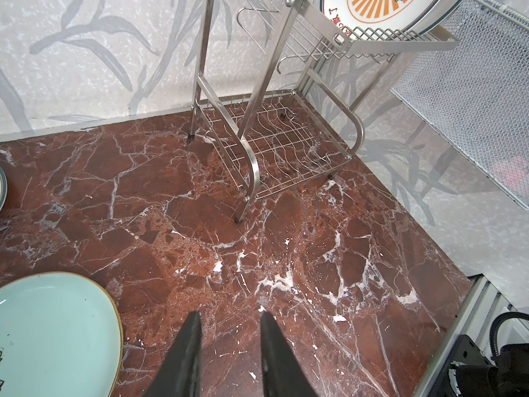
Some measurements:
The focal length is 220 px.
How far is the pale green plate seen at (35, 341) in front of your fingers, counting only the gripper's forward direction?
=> About 11.0 cm along the axis.
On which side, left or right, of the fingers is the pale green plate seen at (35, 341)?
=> Hmm, left.
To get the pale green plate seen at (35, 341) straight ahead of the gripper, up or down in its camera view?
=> Move the hand down.
